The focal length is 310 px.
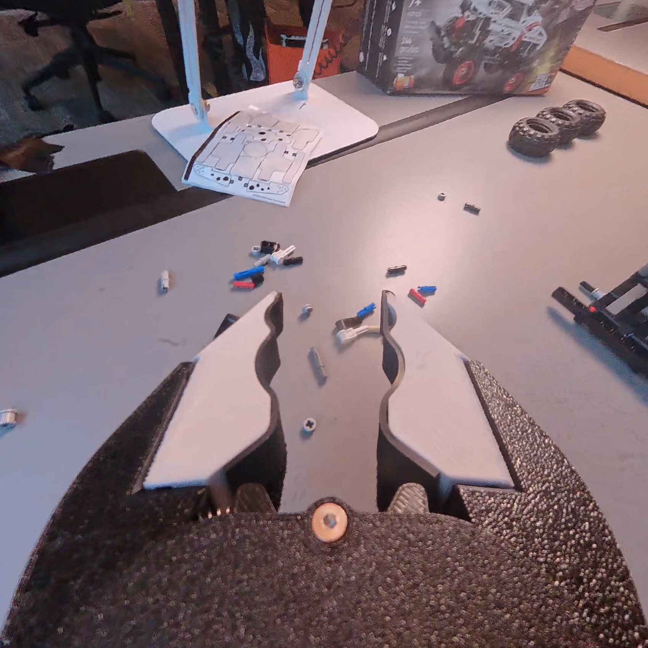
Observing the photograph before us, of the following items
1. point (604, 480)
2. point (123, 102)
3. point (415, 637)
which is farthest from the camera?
point (123, 102)

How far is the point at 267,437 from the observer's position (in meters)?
0.071

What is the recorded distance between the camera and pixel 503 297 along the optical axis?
246 mm

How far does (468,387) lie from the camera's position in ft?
0.272

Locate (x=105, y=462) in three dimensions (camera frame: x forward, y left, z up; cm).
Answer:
(6.7, 4.6, -2.9)

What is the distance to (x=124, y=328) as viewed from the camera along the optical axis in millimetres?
213

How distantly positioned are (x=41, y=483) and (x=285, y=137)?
0.338 metres

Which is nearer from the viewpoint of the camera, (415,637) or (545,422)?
(415,637)

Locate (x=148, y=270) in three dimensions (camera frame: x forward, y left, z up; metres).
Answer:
(0.241, 0.133, 0.041)

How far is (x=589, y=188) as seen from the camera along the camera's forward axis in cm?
33.9

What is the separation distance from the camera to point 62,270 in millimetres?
237

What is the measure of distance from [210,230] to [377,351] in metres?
0.176

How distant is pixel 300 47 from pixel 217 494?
2243 mm

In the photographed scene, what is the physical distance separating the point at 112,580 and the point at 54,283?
25.2cm

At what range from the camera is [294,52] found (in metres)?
1.680

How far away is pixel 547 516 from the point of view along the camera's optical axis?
5.4cm

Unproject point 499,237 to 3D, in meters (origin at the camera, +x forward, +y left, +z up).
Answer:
(0.286, -0.168, 0.083)

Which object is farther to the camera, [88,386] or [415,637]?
[88,386]

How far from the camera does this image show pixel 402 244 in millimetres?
273

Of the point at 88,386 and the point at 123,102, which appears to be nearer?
the point at 88,386

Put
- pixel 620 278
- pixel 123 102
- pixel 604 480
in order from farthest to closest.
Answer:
pixel 123 102
pixel 620 278
pixel 604 480

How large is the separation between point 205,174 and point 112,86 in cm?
222.6

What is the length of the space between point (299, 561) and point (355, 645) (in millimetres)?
12
